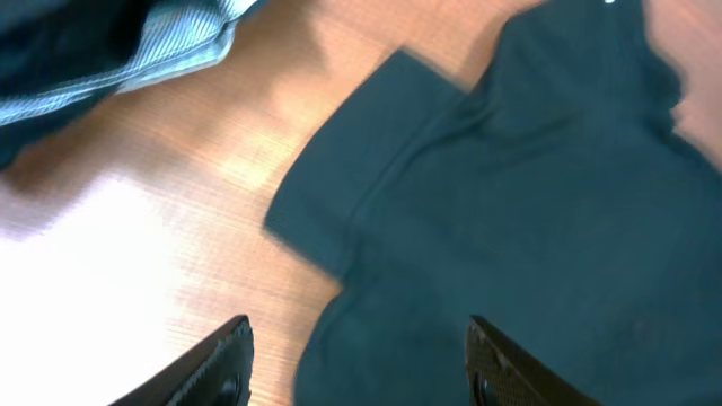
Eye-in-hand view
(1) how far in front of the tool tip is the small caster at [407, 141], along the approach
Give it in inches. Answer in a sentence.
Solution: This image doesn't seem to have a small caster in it.
